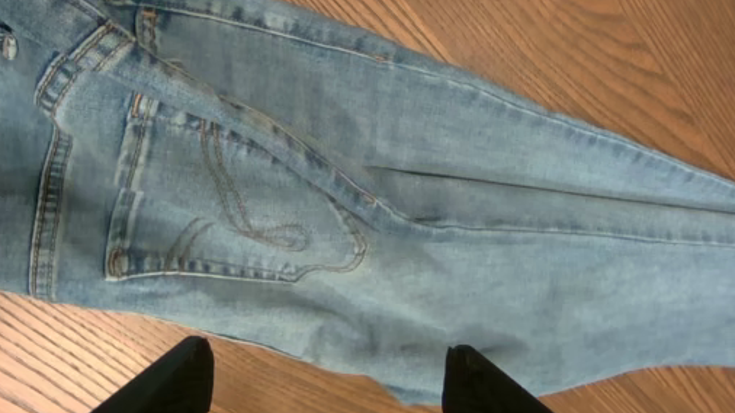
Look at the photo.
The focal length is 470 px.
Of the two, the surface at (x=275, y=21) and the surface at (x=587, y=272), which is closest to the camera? the surface at (x=275, y=21)
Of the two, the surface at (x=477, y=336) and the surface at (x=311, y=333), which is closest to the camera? the surface at (x=311, y=333)
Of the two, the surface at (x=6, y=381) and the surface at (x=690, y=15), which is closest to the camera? the surface at (x=6, y=381)
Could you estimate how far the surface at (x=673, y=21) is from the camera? about 38.1 centimetres
